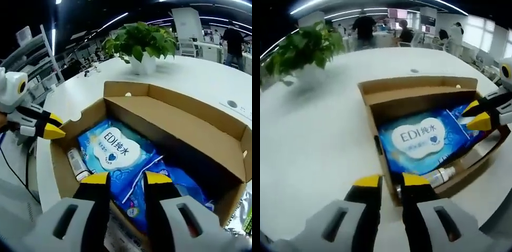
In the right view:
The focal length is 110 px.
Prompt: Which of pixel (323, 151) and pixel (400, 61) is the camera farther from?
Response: pixel (400, 61)

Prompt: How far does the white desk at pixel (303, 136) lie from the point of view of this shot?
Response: roughly 247 millimeters

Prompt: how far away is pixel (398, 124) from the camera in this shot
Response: roughly 218 millimeters

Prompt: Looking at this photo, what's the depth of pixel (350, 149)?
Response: roughly 227 millimeters

